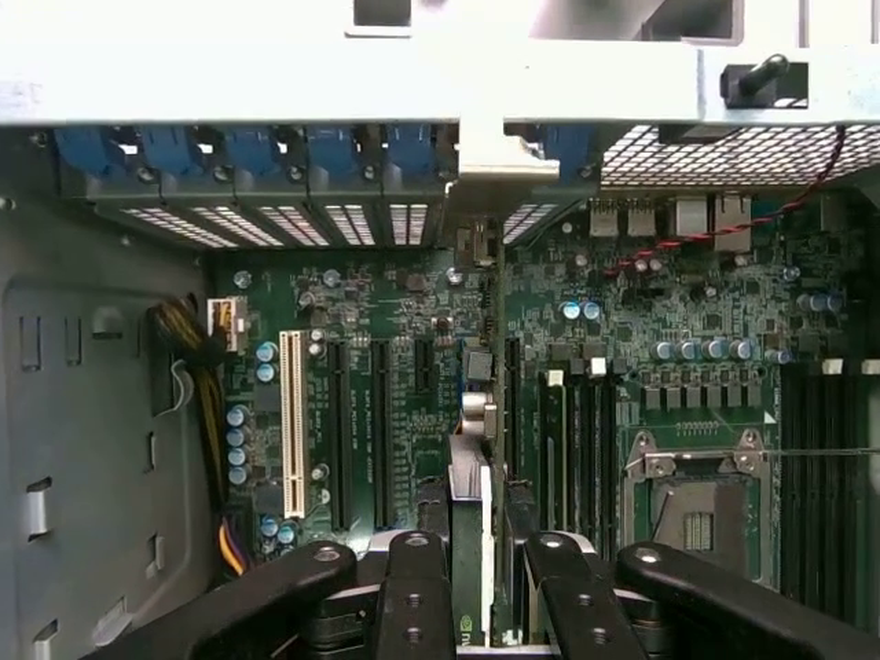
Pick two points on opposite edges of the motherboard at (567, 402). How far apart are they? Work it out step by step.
Physical span ≈ 30.6 cm
Endpoints: (227, 402), (844, 402)
Apparent span = 844 - 227 = 617 px
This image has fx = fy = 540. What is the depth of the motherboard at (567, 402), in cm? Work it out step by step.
Depth = focal length · physical span / apparent span = 540 · 30.6 / 617 = 26.8 cm
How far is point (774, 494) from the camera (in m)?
0.273
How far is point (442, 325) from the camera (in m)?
0.258
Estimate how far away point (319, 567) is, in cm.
9.5
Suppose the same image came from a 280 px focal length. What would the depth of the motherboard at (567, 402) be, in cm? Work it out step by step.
Depth = focal length · physical span / apparent span = 280 · 30.6 / 617 = 13.9 cm
